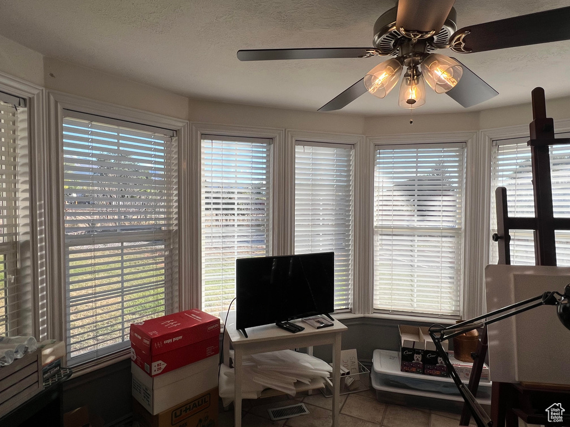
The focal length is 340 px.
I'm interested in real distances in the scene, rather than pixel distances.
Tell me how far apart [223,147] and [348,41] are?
1.49m

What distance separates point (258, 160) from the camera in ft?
9.99

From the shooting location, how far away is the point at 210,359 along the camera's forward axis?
7.75 ft

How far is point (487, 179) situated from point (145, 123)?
2846 mm

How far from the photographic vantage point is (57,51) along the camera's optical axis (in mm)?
1923

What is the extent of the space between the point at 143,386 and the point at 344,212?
216cm

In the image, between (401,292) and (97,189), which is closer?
(97,189)

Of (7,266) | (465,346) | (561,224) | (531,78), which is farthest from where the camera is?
(465,346)

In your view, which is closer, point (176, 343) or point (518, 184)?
point (176, 343)

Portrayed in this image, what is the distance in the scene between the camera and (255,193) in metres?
3.03

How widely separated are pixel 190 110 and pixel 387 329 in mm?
2664

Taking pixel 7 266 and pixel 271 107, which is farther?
pixel 271 107

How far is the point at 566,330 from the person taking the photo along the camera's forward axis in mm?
1348

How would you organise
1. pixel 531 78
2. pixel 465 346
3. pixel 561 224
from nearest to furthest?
pixel 561 224
pixel 531 78
pixel 465 346

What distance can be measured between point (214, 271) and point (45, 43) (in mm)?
1892

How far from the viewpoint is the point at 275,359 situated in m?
2.56

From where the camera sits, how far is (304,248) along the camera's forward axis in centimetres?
320

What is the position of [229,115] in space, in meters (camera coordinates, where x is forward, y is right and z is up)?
(2.89, -0.47, 0.82)

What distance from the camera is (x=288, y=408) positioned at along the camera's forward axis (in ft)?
8.92

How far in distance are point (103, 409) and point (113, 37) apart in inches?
91.6

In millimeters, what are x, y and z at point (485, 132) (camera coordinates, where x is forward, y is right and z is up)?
(3004, 1745, 711)

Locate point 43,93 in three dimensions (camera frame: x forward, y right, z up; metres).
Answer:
(1.99, -1.40, 0.69)

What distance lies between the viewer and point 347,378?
117 inches
